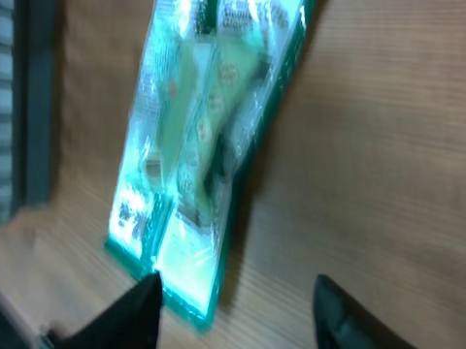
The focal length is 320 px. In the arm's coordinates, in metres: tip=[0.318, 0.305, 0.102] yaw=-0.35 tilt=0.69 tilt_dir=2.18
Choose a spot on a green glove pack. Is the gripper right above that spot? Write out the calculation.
Green glove pack: at (222, 49)
Spot straight below the gripper: (343, 224)
Error right in the image ~ -0.067 m
Error up in the image ~ 0.105 m
Image right, in the arm's axes = (cos(yaw), sin(yaw)) = (cos(-0.35), sin(-0.35)) = (0.939, -0.343)
Image up, in the arm's axes = (-sin(yaw), cos(yaw)) = (0.343, 0.939)
Move = error right * image right + error up * image up = -0.067 * (0.939, -0.343) + 0.105 * (0.343, 0.939) = (-0.027, 0.122) m
New position = tip + move = (0.318, 0.305) + (-0.027, 0.122) = (0.291, 0.427) m
Distance to move = sqrt((-0.027)**2 + 0.122**2) = 0.125 m
Lined up (within 0.02 m)? 0.125 >= 0.02, so no
